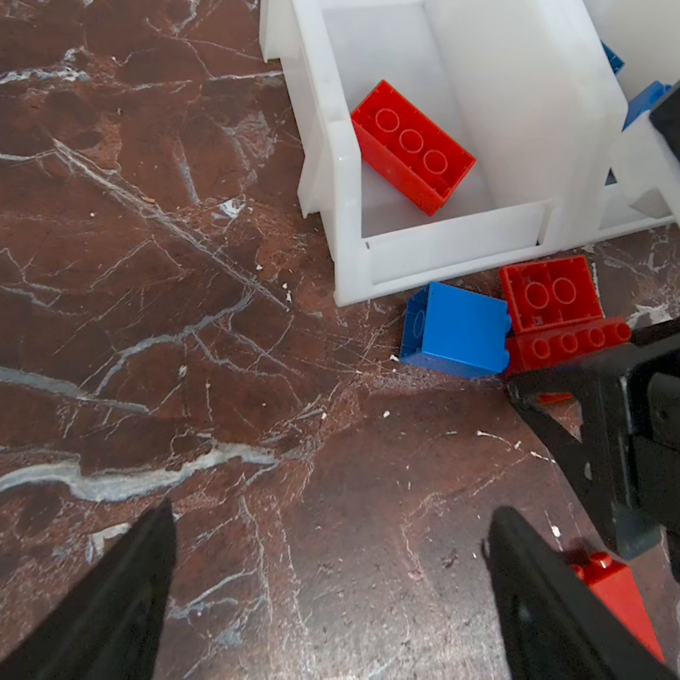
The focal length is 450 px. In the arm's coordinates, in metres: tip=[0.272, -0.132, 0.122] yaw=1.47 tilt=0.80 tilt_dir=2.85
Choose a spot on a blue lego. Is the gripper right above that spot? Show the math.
Blue lego: at (455, 322)
Where the gripper would land: (278, 483)
Offset right in the picture ≈ 0.075 m
Offset up in the picture ≈ 0.064 m
Picture right, in the arm's axes = (cos(yaw), sin(yaw)) = (cos(1.47), sin(1.47)) = (0.101, 0.995)
Picture up, in the arm's axes = (-sin(yaw), cos(yaw)) = (-0.995, 0.101)
Move = offset right × picture right + offset up × picture up = 0.075 × (0.101, 0.995) + 0.064 × (-0.995, 0.101) = (-0.056, 0.081) m
Goal = tip + move = (0.272, -0.132) + (-0.056, 0.081) = (0.216, -0.051) m
Length of the move = √((-0.056)² + 0.081²) = 0.098 m
Lined up (within 0.02 m)? 0.098 ≥ 0.02, so no
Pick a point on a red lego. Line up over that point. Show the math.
Red lego: at (410, 153)
Where the gripper would land: (278, 483)
Offset right in the picture ≈ 0.061 m
Offset up in the picture ≈ 0.146 m
Picture right, in the arm's axes = (cos(yaw), sin(yaw)) = (cos(1.47), sin(1.47)) = (0.101, 0.995)
Picture up, in the arm's axes = (-sin(yaw), cos(yaw)) = (-0.995, 0.101)
Move = offset right × picture right + offset up × picture up = 0.061 × (0.101, 0.995) + 0.146 × (-0.995, 0.101) = (-0.139, 0.075) m
Goal = tip + move = (0.272, -0.132) + (-0.139, 0.075) = (0.133, -0.057) m
Length of the move = √((-0.139)² + 0.075²) = 0.158 m
Lined up before the move (within 0.02 m)? 0.158 ≥ 0.02, so no
